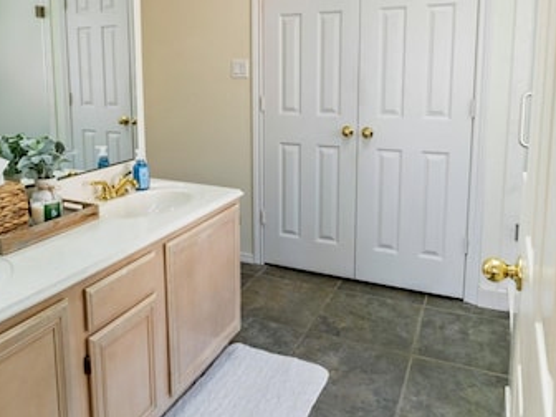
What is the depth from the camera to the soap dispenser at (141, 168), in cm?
237.9
